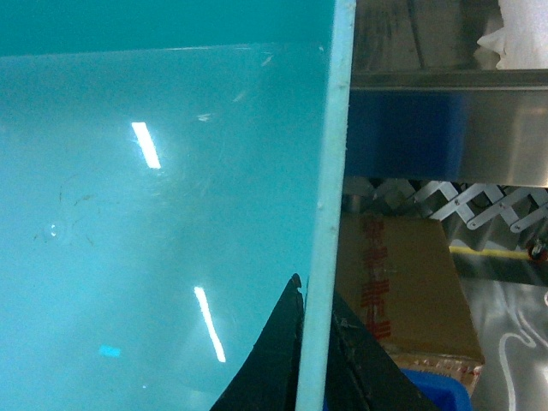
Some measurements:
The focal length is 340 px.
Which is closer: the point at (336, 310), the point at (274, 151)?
point at (336, 310)
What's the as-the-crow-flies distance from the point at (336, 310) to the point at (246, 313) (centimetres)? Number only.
7.8
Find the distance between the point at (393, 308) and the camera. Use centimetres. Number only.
69.3
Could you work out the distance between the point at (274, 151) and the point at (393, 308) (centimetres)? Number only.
61.9
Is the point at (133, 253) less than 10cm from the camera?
No.
